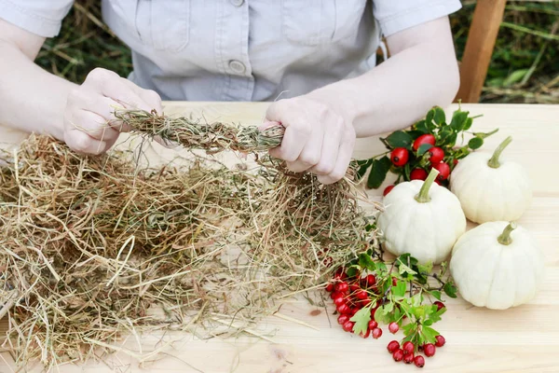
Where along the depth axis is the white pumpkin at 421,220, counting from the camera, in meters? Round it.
0.85 m.
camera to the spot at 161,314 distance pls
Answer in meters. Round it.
0.84 m.
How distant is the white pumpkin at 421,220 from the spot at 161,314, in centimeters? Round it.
26 cm.
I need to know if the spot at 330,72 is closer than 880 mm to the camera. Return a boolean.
False
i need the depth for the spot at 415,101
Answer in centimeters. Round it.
98 cm.
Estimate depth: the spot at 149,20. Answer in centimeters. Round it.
102 cm.
